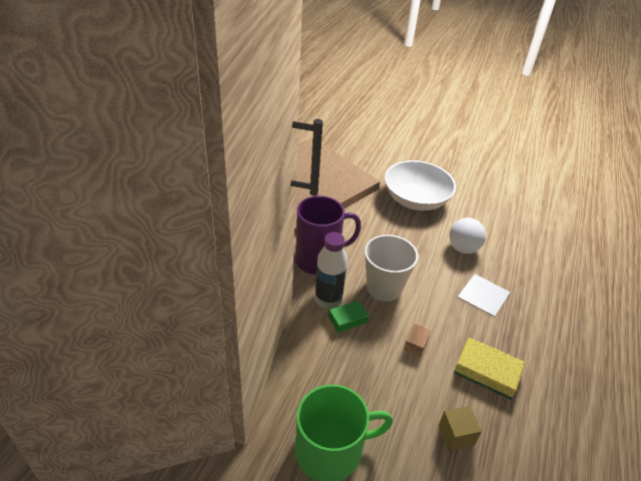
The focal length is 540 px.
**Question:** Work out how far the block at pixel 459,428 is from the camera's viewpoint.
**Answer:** Around 69.8cm.

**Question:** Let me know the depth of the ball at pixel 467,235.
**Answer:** Around 95.9cm.

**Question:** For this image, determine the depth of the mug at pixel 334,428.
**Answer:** 72.9cm or so.

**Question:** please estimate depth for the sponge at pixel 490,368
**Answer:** I'd say 78.6cm.

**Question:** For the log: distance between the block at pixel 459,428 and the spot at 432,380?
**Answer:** They're about 10.6cm apart.

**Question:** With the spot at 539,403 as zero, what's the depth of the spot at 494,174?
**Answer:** Approximately 42.8cm.

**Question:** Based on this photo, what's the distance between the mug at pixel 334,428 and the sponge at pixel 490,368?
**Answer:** The distance is about 24.8cm.

